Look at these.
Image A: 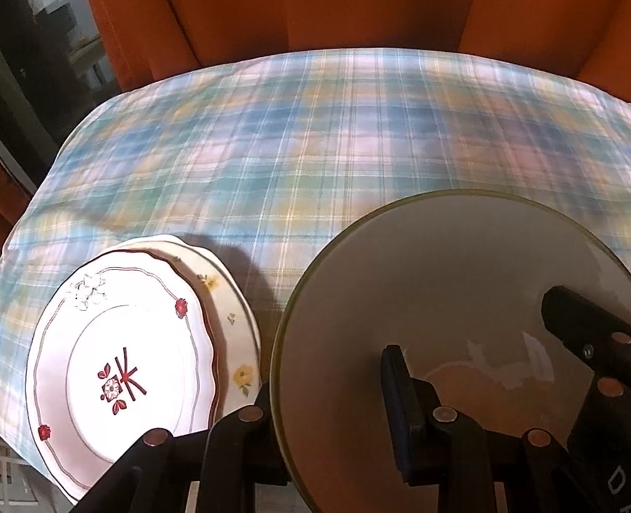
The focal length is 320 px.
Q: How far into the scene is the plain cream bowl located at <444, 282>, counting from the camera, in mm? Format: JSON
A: {"estimate_mm": 117}
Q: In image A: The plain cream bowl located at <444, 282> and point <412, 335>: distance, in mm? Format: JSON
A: {"estimate_mm": 25}
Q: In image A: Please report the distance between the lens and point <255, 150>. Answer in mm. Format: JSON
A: {"estimate_mm": 307}
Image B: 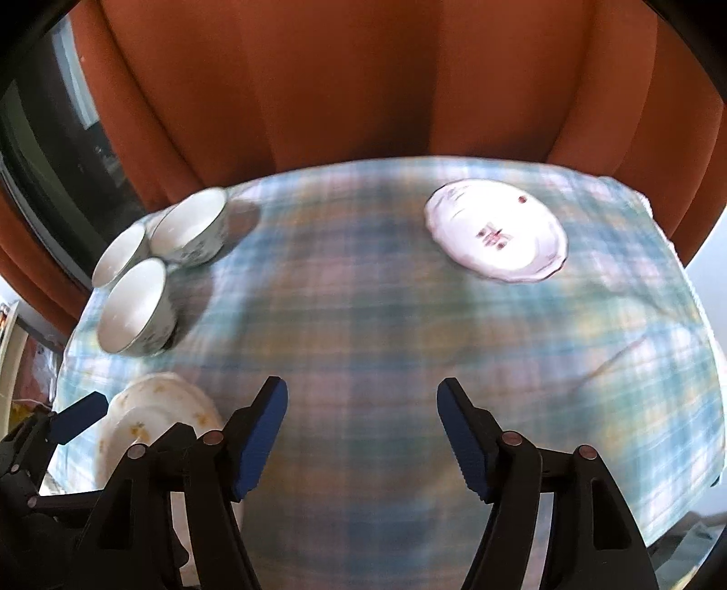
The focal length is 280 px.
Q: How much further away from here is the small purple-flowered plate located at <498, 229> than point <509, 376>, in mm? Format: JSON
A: {"estimate_mm": 84}
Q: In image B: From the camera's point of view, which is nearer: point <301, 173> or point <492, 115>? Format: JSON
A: {"estimate": "point <492, 115>"}
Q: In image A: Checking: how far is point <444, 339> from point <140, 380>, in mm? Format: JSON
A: {"estimate_mm": 182}
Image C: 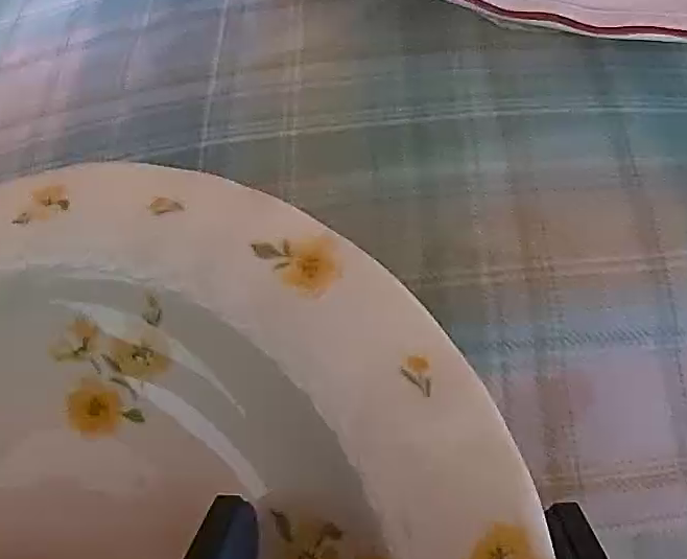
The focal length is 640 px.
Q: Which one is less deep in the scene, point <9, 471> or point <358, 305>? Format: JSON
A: {"estimate": "point <358, 305>"}
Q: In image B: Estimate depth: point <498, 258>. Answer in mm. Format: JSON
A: {"estimate_mm": 282}
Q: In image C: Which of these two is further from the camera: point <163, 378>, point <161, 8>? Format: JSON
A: {"estimate": "point <161, 8>"}
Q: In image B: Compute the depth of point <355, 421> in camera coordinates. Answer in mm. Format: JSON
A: {"estimate_mm": 219}
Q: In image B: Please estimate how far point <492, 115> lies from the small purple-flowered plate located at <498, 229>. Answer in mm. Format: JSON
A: {"estimate_mm": 203}
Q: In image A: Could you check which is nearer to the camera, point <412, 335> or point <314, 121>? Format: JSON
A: {"estimate": "point <412, 335>"}
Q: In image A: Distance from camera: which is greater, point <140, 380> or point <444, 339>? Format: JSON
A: {"estimate": "point <140, 380>"}
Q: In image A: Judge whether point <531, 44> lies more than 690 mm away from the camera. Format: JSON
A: {"estimate": false}
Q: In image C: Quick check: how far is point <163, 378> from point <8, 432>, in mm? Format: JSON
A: {"estimate_mm": 46}
